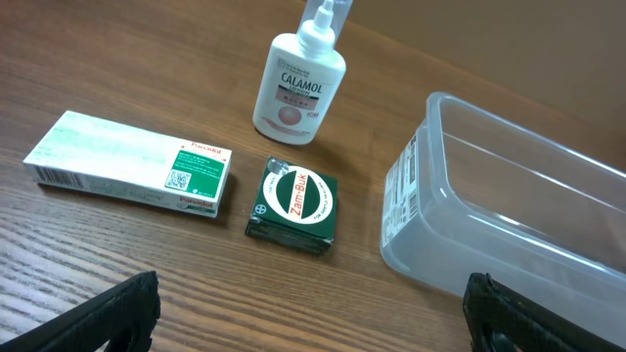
**If the robot picked up the white-and-green carton @ (101, 156) and carried it over to the Calamol bottle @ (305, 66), would it move up or down in the image?**
up

**Find the Calamol bottle in the image. Is the white-and-green carton @ (101, 156) to the right or left of it?**
left

**Horizontally in the photo, is the path from the white-and-green carton @ (101, 156) to the small green Zam-Buk box @ (291, 221) to the right or to the left?**
right

